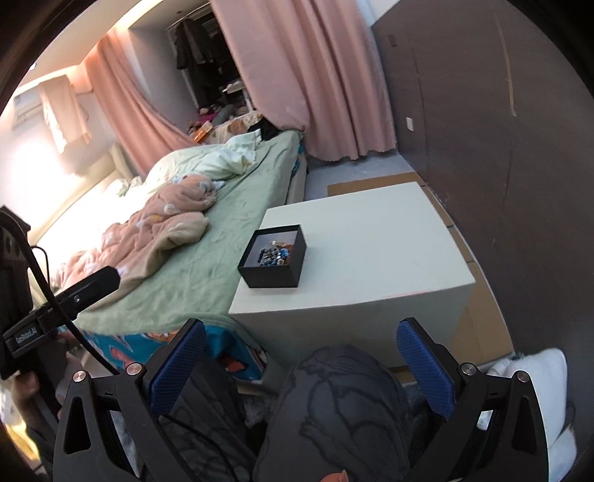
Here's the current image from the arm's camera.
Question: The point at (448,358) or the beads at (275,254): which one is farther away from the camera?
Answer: beads at (275,254)

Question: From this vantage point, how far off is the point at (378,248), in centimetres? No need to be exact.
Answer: 42

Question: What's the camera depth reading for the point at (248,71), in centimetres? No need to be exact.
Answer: 122

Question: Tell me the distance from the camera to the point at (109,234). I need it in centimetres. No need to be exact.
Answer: 90

